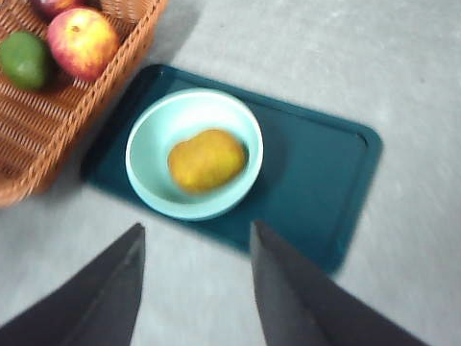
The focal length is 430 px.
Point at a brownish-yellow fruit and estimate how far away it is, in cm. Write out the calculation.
Location: (204, 161)
Opposite edges: (172, 177), (241, 144)
Size in pixels = √((241 - 172)² + (177 - 144)²) = 76 px
Real size ≈ 6.8 cm
Depth = focal length · real size / size in pixels = 430 · 6.8 / 76 = 38.5 cm
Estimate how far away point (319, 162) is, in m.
0.409
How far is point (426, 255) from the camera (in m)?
0.360
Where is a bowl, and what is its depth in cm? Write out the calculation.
Location: (189, 111)
Opposite edges: (126, 154), (262, 154)
Size in pixels = 262 - 126 = 136 px
Real size ≈ 12.0 cm
Depth = focal length · real size / size in pixels = 430 · 12.0 / 136 = 37.9 cm
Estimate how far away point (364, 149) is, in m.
0.408
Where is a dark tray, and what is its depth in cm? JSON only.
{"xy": [308, 191], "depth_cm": 39.8}
